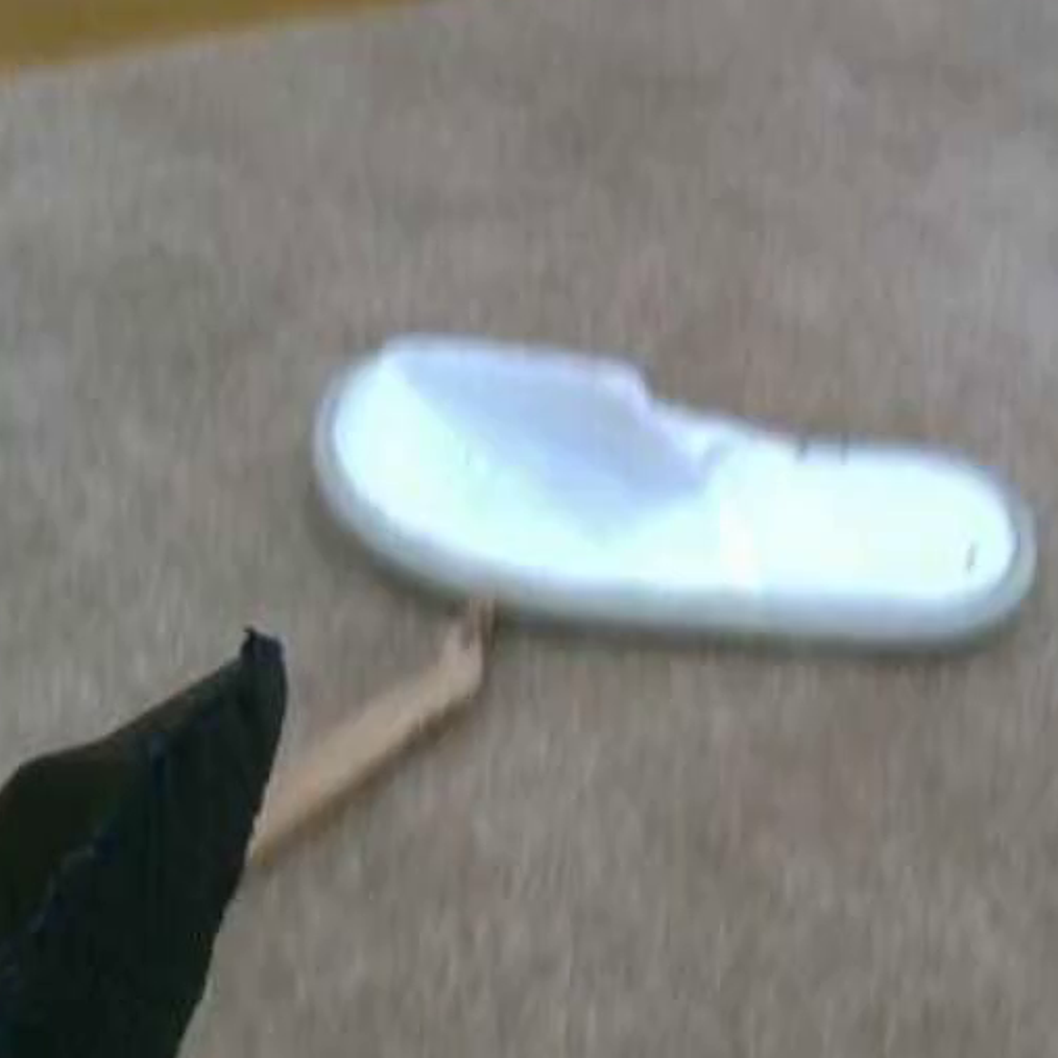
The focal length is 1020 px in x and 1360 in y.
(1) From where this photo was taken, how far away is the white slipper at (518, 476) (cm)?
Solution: ~38.5 cm.
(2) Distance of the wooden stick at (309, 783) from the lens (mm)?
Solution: ~306 mm.
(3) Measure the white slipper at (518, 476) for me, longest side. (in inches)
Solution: ~10.9 in.
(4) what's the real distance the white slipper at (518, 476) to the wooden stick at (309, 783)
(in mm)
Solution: ~126 mm.
